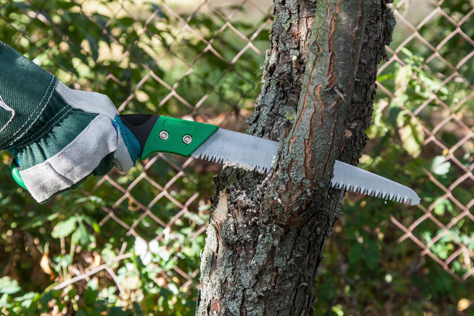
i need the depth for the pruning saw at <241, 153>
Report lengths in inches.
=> 17.4 in or so.
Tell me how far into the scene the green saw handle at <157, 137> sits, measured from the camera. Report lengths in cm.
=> Roughly 44.6 cm.
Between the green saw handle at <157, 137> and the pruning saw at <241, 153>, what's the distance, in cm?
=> approx 7.5 cm
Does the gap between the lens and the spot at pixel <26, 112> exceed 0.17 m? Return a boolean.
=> true
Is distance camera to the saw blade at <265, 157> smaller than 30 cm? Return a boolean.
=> false
